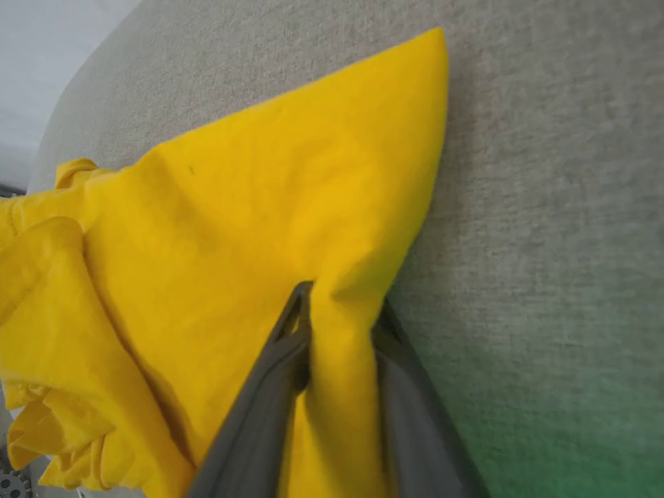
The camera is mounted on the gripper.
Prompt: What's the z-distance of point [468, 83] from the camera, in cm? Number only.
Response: 9.5

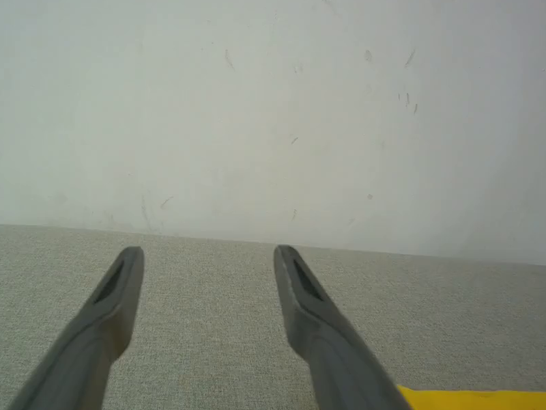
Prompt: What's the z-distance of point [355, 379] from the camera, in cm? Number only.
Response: 6.3

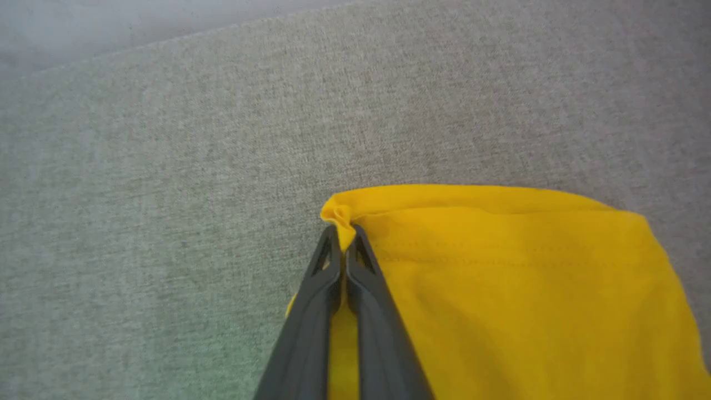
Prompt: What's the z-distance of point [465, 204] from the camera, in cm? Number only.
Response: 10.7

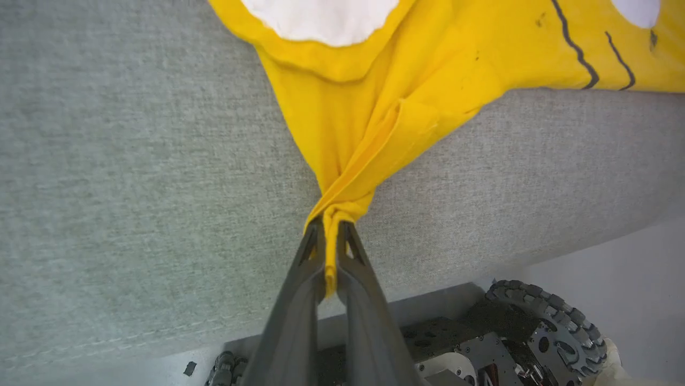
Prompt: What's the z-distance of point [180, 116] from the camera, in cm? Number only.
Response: 9.6

